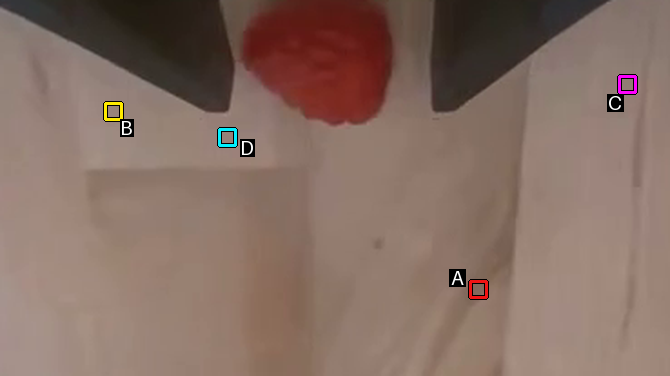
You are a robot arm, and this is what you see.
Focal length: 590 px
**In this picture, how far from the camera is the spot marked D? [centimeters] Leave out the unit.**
12

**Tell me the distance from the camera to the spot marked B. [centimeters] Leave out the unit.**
12

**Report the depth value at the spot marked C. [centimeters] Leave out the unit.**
12

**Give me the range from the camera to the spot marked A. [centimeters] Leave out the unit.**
13

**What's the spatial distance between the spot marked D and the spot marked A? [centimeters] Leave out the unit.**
6

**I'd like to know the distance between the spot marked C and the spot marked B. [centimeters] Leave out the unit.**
10

